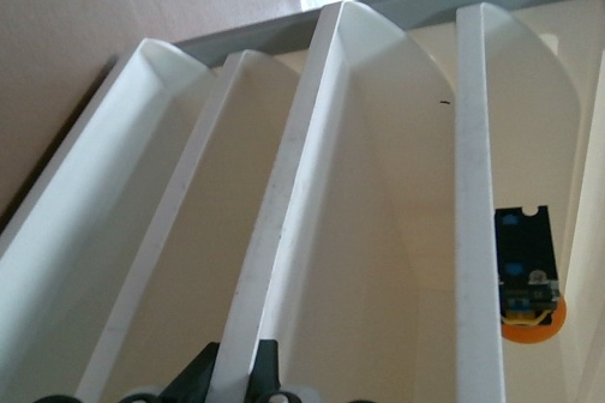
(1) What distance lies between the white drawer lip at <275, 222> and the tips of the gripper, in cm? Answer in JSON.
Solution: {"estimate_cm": 5.3}
